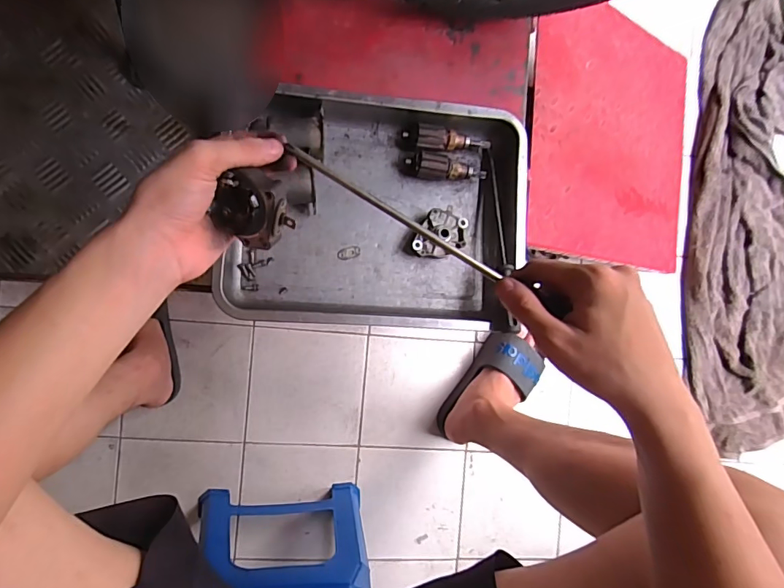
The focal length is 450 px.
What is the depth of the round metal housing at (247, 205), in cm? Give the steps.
Endpoints: (219, 176), (294, 228)
True size ≈ 6.4 cm
Apparent size = √((294 - 219)² + (228 - 176)²) = 91 px
Distance from the camera = focal length · true size / apparent size = 450 · 6.4 / 91 = 31.6 cm
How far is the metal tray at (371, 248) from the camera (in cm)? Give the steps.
Endpoints: (217, 264), (524, 262)
True size ≈ 39.6 cm
Apparent size = √((524 - 217)² + (264 - 262)²) = 307 px
Distance from the camera = focal length · true size / apparent size = 450 · 39.6 / 307 = 58.0 cm
